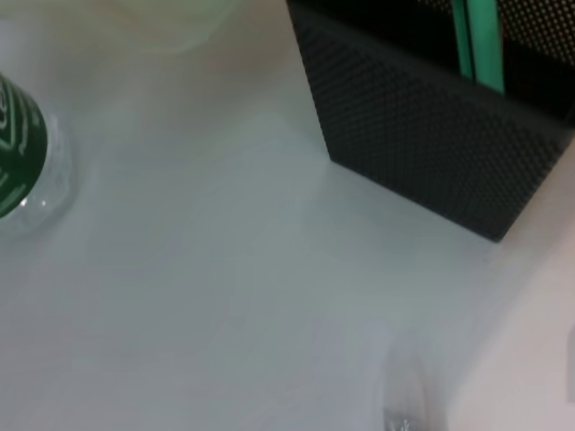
<question>Please give distance of the pen holder at x=439, y=133 from the surface at x=466, y=247. [inches]</question>
<answer>approx. 3.0 inches</answer>
<question>farther from camera: the green stick at x=476, y=27 or the surface at x=342, y=400?</question>
<answer>the surface at x=342, y=400</answer>
<question>Between the surface at x=219, y=117 and the green stick at x=476, y=27, what's the distance, in inches?</question>
<answer>approx. 4.6 inches</answer>
